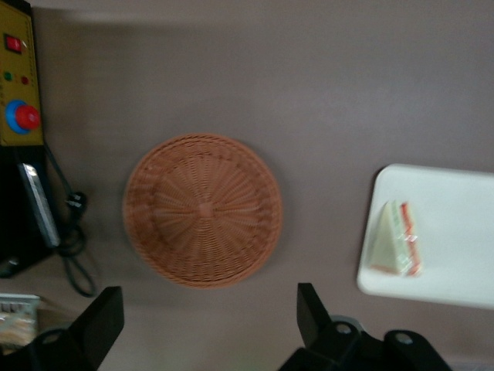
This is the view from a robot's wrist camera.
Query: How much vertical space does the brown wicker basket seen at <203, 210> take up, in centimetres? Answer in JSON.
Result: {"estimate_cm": 5.5}
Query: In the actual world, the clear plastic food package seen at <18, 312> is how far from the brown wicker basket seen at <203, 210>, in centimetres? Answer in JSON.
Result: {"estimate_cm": 47.5}
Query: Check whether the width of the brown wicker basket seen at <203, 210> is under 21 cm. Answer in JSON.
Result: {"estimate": false}
